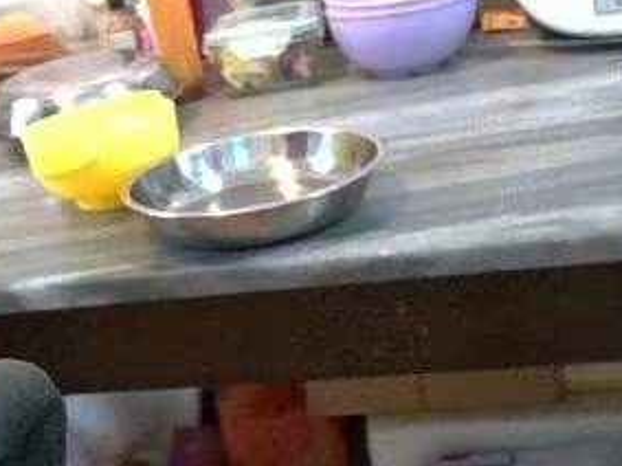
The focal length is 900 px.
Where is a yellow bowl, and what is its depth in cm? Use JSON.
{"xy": [86, 152], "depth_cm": 56.8}
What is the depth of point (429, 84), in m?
0.789
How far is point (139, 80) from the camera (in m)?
0.768
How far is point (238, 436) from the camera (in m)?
1.175
